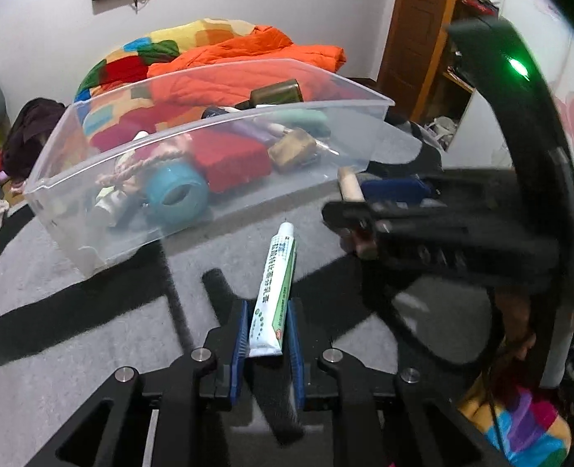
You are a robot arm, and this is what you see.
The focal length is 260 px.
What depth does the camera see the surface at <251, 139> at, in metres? approximately 0.138 m
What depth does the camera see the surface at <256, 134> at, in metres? approximately 0.137 m
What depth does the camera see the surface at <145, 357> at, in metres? approximately 0.104 m
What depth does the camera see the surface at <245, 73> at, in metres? approximately 0.243 m
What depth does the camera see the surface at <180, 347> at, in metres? approximately 0.111 m
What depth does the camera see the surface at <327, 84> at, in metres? approximately 0.228 m
